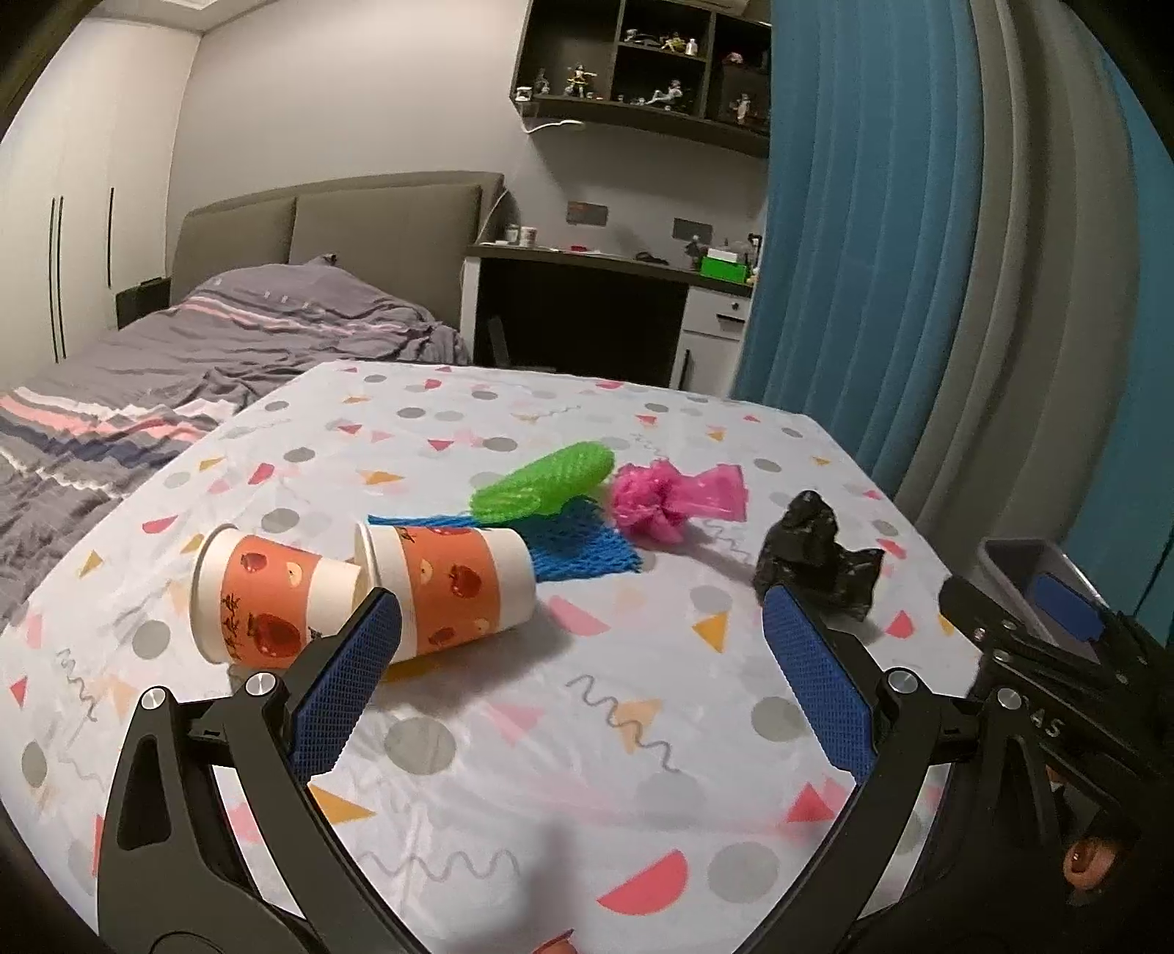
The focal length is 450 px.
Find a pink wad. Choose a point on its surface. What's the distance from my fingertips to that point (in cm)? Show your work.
Where the fingertips would meet: at (582, 584), depth ≈ 13.1 cm
Pink wad: at (654, 498), depth ≈ 30.2 cm
Ahead = object depth - fingertip depth = 30.2 - 13.1 = 17.1 cm
Right of the fingertips ≈ 4.9 cm
Down from the fingertips ≈ -1.4 cm
Total distance = sqrt(ahead^2 + right^2 + down^2) = sqrt(17.1^2 + 4.9^2 + (-1.4)^2) = 17.8 cm
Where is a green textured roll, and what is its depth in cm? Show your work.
Location: (544, 485)
Edges: (532, 463), (557, 512)
Size in pixels = sqrt((557 - 532)^2 + (512 - 463)^2) = 55 px
True size ≈ 3.8 cm
Distance = focal length * true size / size in pixels = 450 * 3.8 / 55 = 31.1 cm
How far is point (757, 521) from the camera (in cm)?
36.0
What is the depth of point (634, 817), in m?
0.142
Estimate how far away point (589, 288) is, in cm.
149.1
